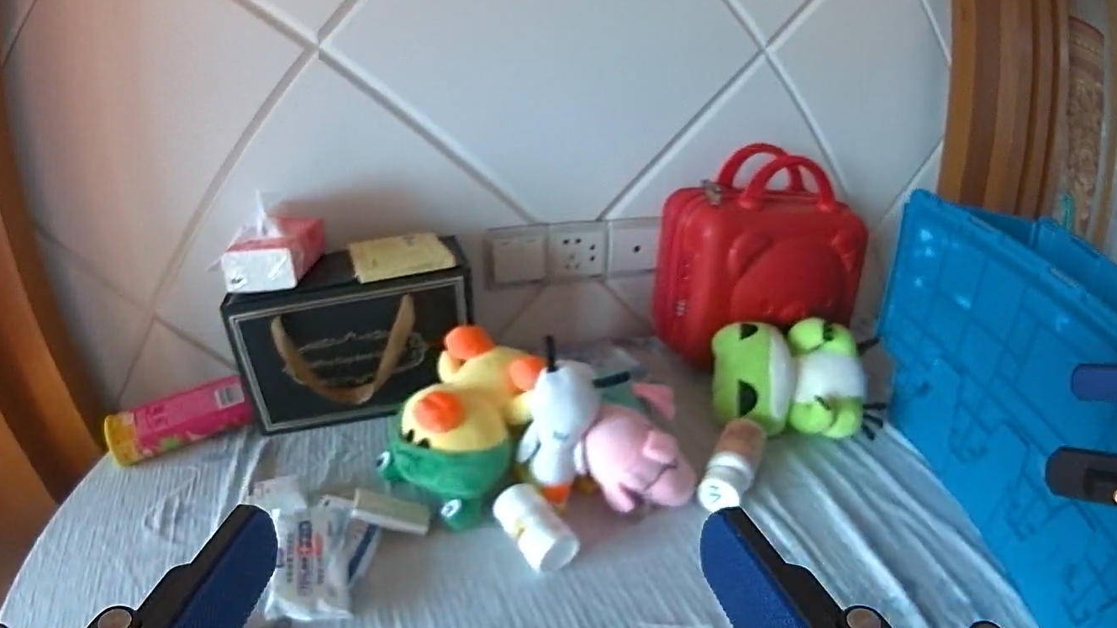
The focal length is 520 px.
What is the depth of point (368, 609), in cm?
40.3
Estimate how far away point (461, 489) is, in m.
0.466
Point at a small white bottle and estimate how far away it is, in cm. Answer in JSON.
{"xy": [536, 528], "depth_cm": 42.5}
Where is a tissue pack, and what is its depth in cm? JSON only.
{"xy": [274, 255], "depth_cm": 48.9}
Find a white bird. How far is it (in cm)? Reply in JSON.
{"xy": [561, 419], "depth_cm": 45.2}
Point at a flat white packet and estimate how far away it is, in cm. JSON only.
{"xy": [316, 562], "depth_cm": 40.5}
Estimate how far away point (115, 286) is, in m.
0.586
